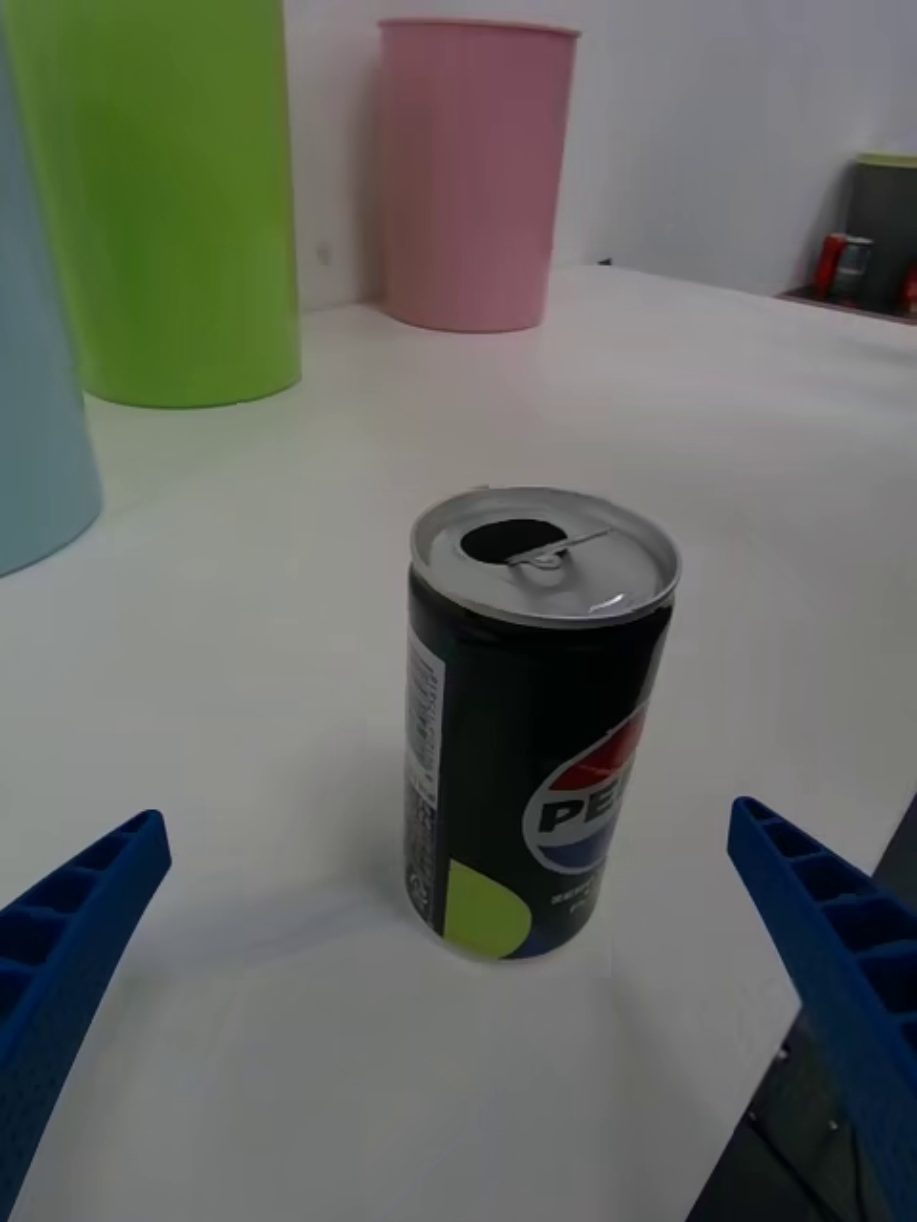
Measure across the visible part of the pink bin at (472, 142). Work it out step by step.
Physical size ≈ 14.9 cm
Opposite edges: (383, 173), (559, 179)
Apparent size = √((559 - 383)² + (179 - 173)²) = 176 px
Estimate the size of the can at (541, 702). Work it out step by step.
Physical size ≈ 11.2 cm
Opposite edges: (536, 954), (546, 487)
Apparent size = √((546 - 536)² + (954 - 487)²) = 467 px
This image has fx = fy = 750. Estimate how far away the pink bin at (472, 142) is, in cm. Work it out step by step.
Distance = focal length · physical size / apparent size = 750 · 14.9 / 176 = 63.5 cm
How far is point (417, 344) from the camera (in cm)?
63.4
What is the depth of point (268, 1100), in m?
0.156
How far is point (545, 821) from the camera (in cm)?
15.4
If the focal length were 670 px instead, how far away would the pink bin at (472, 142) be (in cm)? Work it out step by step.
Distance = focal length · physical size / apparent size = 670 · 14.9 / 176 = 56.7 cm
